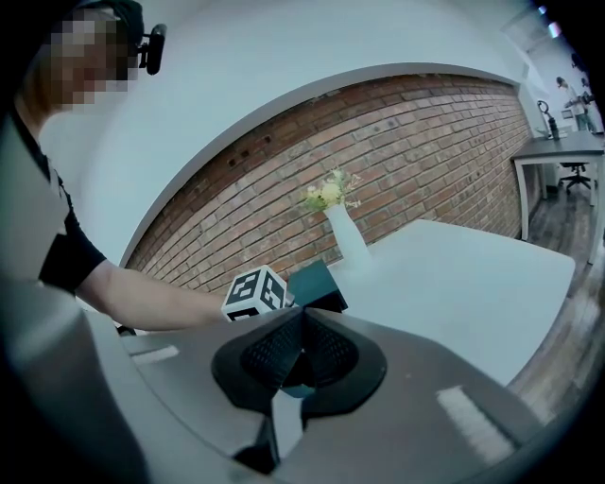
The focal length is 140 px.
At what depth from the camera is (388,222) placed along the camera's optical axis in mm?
583

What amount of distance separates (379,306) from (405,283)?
9.3cm

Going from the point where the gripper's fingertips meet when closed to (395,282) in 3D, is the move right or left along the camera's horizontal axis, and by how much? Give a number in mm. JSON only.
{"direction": "right", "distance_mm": 248}

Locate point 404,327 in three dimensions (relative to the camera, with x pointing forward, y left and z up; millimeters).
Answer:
(214, -189, -168)

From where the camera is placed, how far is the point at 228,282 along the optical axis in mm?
710

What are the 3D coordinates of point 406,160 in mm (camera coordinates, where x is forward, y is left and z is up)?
(515, -454, 357)

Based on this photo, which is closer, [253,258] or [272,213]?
[272,213]

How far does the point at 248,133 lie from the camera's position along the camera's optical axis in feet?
1.759

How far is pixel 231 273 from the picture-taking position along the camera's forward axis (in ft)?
2.285

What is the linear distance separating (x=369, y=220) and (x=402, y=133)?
1.462 ft

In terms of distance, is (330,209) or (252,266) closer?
(330,209)

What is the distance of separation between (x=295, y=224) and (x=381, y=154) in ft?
1.605

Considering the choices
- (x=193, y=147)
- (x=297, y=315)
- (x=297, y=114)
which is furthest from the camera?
(x=297, y=114)

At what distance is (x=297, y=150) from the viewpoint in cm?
54.6

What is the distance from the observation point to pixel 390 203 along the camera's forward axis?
56.5cm

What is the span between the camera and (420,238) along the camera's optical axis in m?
0.432

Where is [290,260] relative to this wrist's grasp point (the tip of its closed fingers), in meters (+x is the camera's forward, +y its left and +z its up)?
(0.548, 0.060, -0.045)

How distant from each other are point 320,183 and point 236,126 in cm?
40.7

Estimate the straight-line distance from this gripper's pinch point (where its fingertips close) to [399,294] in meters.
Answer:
0.309

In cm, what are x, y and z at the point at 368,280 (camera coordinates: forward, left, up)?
(40.8, -19.4, -12.6)

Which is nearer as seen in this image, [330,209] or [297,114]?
[330,209]

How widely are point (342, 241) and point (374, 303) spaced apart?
230 millimetres

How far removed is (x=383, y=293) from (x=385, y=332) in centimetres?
31.9

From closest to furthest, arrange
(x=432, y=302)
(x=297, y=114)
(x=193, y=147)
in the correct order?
1. (x=432, y=302)
2. (x=193, y=147)
3. (x=297, y=114)

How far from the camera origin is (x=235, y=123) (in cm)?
40.9

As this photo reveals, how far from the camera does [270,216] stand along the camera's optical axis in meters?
0.616

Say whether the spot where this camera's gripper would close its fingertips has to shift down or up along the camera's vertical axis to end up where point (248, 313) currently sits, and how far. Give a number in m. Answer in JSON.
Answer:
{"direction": "down", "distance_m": 0.040}
